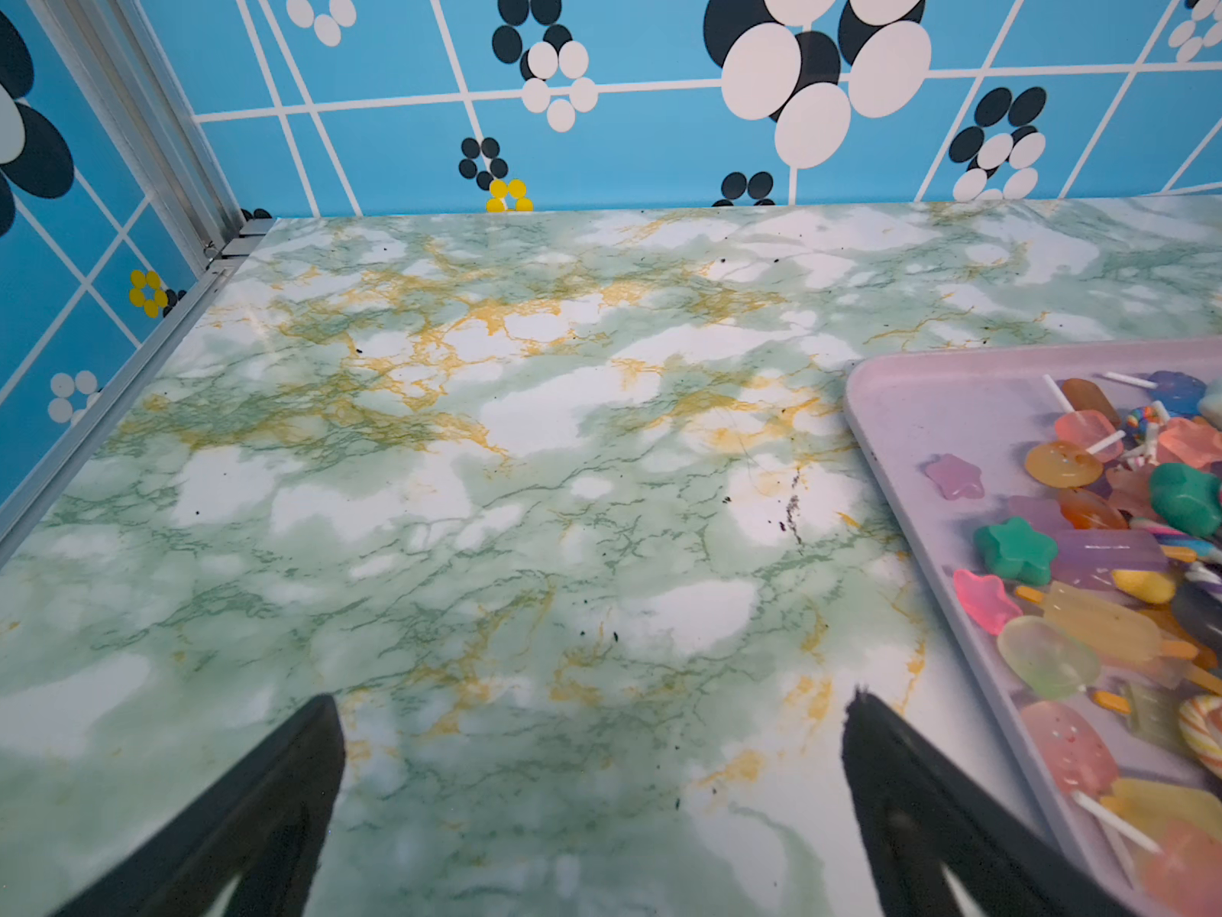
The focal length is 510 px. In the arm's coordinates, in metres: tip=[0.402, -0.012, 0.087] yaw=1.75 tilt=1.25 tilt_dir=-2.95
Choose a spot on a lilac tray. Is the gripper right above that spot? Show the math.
Lilac tray: pixel (966, 403)
Going straight down, the gripper lands at: (585, 814)
Error right in the image ≈ 0.185 m
Error up in the image ≈ 0.153 m
Image right, in the arm's axes = (cos(yaw), sin(yaw)) = (cos(1.75), sin(1.75)) = (-0.178, 0.984)
Image up, in the arm's axes = (-sin(yaw), cos(yaw)) = (-0.984, -0.178)
Move = error right × image right + error up × image up = 0.185 × (-0.178, 0.984) + 0.153 × (-0.984, -0.178) = (-0.183, 0.155) m
Target = tip + move = (0.402, -0.012) + (-0.183, 0.155) = (0.219, 0.143) m
Length of the move = √((-0.183)² + 0.155²) = 0.240 m
Lined up (within 0.02 m)? 0.240 ≥ 0.02, so no
